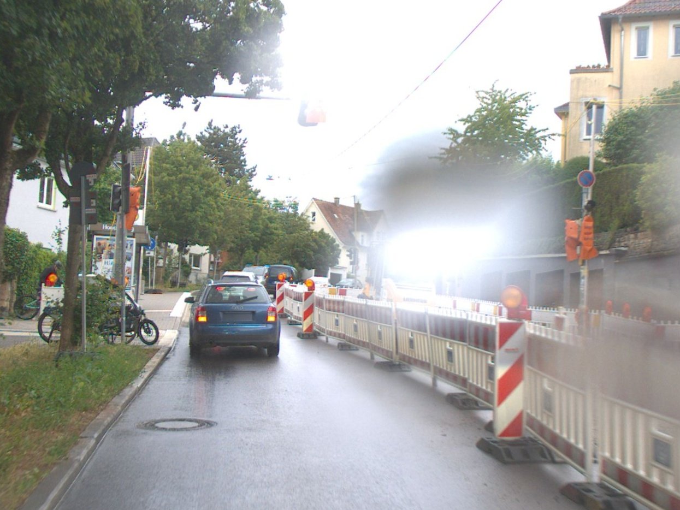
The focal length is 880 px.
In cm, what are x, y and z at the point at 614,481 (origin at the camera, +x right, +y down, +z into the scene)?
(198, 156, 630)

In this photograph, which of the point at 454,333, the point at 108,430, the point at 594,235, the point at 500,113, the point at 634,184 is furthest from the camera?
the point at 500,113

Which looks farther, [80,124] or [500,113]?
[500,113]

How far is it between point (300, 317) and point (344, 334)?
7019mm

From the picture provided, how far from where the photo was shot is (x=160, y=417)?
31.5 feet

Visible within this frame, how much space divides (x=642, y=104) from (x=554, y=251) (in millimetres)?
13744

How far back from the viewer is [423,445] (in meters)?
8.13

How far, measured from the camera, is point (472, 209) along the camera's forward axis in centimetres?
4012

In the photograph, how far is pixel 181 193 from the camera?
2043 inches

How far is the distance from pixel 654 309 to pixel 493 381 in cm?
1029

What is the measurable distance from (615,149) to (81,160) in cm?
2441

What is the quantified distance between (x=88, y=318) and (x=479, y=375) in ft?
19.6

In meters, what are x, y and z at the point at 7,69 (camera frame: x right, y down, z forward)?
(-3.07, -1.64, 8.25)

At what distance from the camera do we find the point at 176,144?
50.4 meters

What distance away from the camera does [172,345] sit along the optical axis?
18.7 meters

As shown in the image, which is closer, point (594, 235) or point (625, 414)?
point (625, 414)

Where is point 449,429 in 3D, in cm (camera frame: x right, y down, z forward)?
(113, 172, 905)

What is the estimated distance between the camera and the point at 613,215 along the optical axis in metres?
24.3

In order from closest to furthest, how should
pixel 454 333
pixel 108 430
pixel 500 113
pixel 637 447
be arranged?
1. pixel 637 447
2. pixel 108 430
3. pixel 454 333
4. pixel 500 113

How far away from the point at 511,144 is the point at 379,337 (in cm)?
4427

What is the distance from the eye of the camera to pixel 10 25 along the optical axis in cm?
609

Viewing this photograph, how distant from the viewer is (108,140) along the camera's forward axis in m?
15.5
